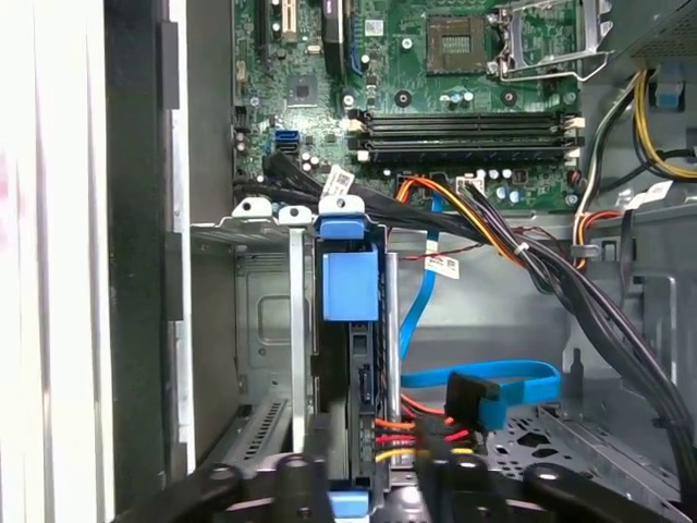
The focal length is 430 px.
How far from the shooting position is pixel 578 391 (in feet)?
1.031

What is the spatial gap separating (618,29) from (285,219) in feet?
0.848

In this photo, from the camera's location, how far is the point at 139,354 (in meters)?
0.150

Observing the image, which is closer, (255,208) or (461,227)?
(255,208)

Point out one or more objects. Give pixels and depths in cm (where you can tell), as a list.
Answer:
- cage walls [245,327]: 31.8 cm
- blue data cable [537,389]

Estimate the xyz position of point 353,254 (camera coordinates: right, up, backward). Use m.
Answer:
(0.003, 0.005, -0.166)

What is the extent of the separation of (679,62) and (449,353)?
25.2 cm

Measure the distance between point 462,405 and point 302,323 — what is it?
80 millimetres

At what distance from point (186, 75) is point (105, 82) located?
0.090 ft

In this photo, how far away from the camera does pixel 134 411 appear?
0.150m

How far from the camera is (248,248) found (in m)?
0.317

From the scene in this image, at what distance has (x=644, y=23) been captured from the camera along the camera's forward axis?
24.8 cm

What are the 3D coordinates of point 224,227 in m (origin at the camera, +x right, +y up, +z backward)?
(-0.049, 0.016, -0.175)

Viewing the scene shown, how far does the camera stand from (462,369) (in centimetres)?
21.0

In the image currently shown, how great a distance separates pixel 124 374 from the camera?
0.491 feet

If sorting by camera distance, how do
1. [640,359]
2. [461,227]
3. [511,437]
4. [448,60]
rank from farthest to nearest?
[448,60]
[511,437]
[461,227]
[640,359]

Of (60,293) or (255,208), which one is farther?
(60,293)

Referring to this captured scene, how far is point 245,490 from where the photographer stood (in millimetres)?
104
